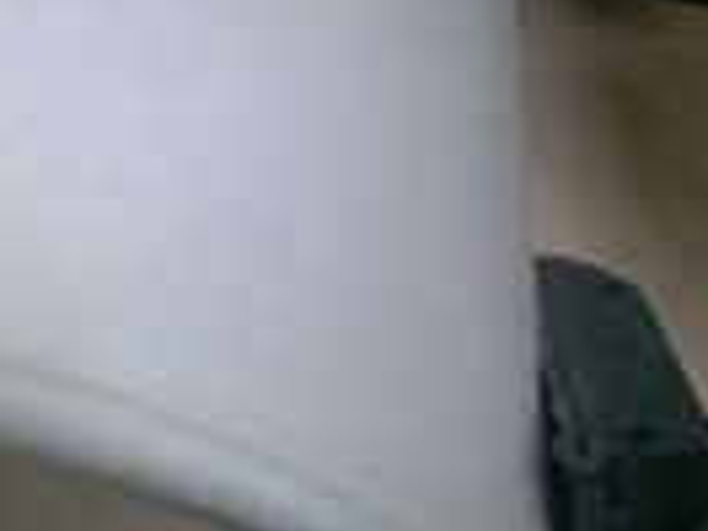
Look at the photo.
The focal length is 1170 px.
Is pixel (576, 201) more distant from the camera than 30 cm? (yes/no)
No

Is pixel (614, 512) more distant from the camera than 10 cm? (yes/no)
No

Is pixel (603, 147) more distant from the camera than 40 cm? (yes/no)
No

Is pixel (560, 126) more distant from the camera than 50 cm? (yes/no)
No

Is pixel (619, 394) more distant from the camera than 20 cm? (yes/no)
No

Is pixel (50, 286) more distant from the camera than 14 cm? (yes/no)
No

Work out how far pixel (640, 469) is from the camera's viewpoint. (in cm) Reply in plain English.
The camera is 7.5 cm from pixel (640, 469).

